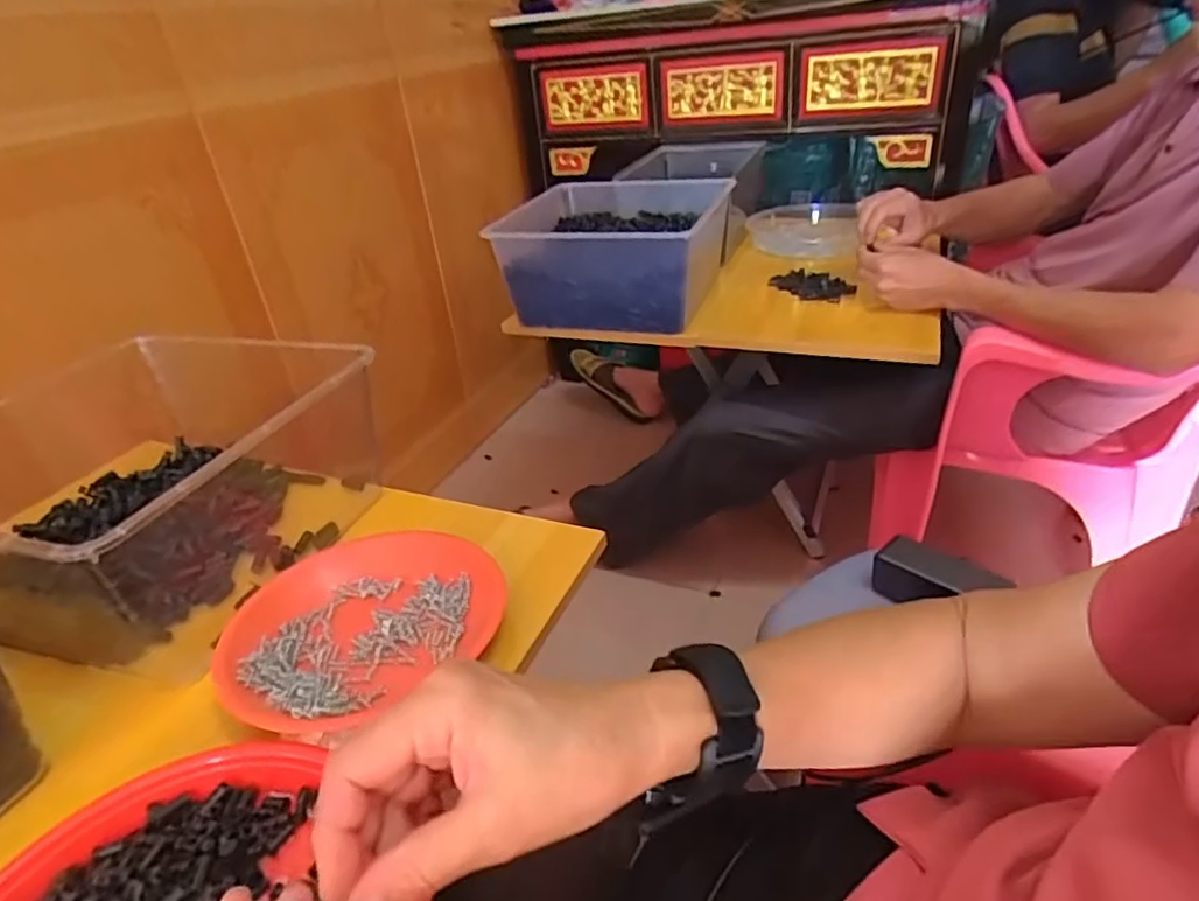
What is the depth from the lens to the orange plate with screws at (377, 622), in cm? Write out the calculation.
Edges: (222, 706), (489, 553)
Actual size across the line of sight ≈ 22.6 cm
Size in pixels = √((489 − 222)² + (706 − 553)²) = 308 px
Focal length ≈ 690 px
Distance from the camera = focal length × actual size / size in pixels = 690 × 22.6 / 308 = 50.6 cm
